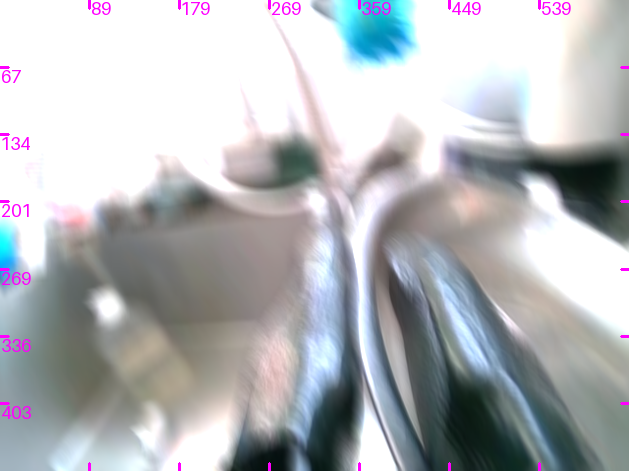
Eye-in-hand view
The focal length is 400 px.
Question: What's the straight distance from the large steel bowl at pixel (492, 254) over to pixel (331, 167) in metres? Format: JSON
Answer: {"answer_m": 0.166}

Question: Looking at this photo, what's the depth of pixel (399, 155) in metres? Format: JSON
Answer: {"answer_m": 0.442}

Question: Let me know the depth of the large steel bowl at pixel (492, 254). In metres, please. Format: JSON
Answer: {"answer_m": 0.181}

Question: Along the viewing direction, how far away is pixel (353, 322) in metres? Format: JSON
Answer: {"answer_m": 0.070}

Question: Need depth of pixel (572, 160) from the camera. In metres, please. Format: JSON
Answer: {"answer_m": 0.322}

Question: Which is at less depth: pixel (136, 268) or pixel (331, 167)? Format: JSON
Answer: {"answer": "pixel (331, 167)"}

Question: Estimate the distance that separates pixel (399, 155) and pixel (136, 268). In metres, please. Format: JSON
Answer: {"answer_m": 0.403}

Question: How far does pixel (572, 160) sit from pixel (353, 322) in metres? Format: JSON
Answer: {"answer_m": 0.333}

